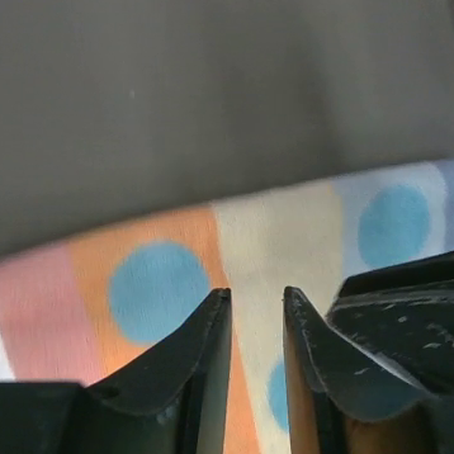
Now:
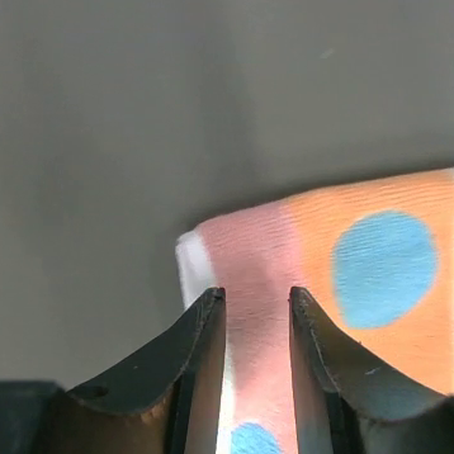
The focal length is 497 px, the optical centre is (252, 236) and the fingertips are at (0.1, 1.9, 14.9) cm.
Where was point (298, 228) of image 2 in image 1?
[76, 262]
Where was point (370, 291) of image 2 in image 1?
[142, 312]
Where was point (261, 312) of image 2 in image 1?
[45, 339]
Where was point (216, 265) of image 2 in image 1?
[4, 300]
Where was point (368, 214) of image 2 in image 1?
[138, 245]
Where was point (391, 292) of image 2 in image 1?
[162, 311]
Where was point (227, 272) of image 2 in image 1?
[14, 305]
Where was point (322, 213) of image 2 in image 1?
[97, 247]
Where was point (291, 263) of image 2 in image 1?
[70, 293]
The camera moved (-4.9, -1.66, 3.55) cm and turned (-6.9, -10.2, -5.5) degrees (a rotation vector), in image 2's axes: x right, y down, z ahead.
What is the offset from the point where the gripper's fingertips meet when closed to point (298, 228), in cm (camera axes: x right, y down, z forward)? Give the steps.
In image 1: (76, 262)
Lens distortion: small
Without the rotation = (76, 262) rotated by (6.9, 10.2, 5.5) degrees = (171, 190)
Parallax in x = 171 - 298 = -127 px
Pixels from centre = 171 - 252 = -81 px
Depth = (focal length · move right - pixels from centre · move ahead) / parallax = (497 · (-4.9) - (-81) · 3.55) / (-127) = (-2435.3 - (-287.55)) / (-127) = -2147.75 / (-127) = 16.9 cm
Right of the camera = (x - centre x) · depth / focal length = (298 - 252) · 16.9 / 497 = 1.6 cm
Down from the camera = (y - centre y) · depth / focal length = (228 - 236) · 16.9 / 497 = -0.3 cm
From the fingertips = (right, down, depth) - fingertips = (1.6, -0.3, 16.9) - (0.1, 1.9, 14.9) = (1.5, -2.2, 2.0) cm
If I closed now, would that point be between the fingertips? no
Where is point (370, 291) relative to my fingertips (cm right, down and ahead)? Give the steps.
In image 1: (142, 312)
Lens distortion: small
Without the rotation = (142, 312) rotated by (6.9, 10.2, 5.5) degrees = (229, 244)
Parallax in x = 229 - 370 = -141 px
Pixels from centre = 229 - 252 = -23 px
Depth = (focal length · move right - pixels from centre · move ahead) / parallax = (497 · (-4.9) - (-23) · 3.55) / (-141) = (-2435.3 - (-81.65)) / (-141) = -2353.65 / (-141) = 16.7 cm
Right of the camera = (x - centre x) · depth / focal length = (370 - 252) · 16.7 / 497 = 4.0 cm
Down from the camera = (y - centre y) · depth / focal length = (291 - 236) · 16.7 / 497 = 1.8 cm
From the fingertips = (right, down, depth) - fingertips = (4.0, 1.8, 16.7) - (0.1, 1.9, 14.9) = (3.9, -0.1, 1.8) cm
If I closed now, would that point be between the fingertips? maybe
